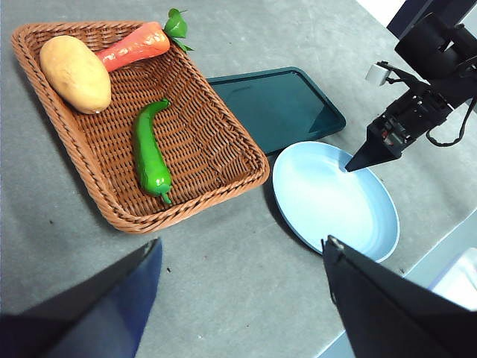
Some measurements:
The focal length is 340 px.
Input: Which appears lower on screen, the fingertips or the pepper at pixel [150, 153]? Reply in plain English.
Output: In the photo, the fingertips appear lower than the pepper at pixel [150, 153].
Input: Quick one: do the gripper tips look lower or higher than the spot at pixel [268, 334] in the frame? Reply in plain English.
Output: In the frame, the gripper tips appear higher than the spot at pixel [268, 334].
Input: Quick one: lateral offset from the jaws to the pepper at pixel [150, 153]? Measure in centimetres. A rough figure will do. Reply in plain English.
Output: To line the gripper up with the pepper at pixel [150, 153], it needs to move 10 cm left.
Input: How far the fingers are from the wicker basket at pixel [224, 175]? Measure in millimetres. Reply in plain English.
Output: The wicker basket at pixel [224, 175] lies roughly 291 mm from the fingertips.
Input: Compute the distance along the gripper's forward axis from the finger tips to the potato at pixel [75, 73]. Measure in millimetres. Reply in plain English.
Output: The axial distance from the jaws to the potato at pixel [75, 73] is 262 mm.
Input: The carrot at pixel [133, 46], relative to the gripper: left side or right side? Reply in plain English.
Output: To center on the carrot at pixel [133, 46], the arm must translate left.
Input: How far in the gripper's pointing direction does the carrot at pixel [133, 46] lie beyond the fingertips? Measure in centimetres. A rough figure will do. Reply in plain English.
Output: Only counting the approach direction, the carrot at pixel [133, 46] is forward of the fingertip plane by 35 cm.
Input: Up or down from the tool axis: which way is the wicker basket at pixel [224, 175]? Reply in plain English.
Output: For pointing at the wicker basket at pixel [224, 175], the required vertical shift in the gripper's frame is down.
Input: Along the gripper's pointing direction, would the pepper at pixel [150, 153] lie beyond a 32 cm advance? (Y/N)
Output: N
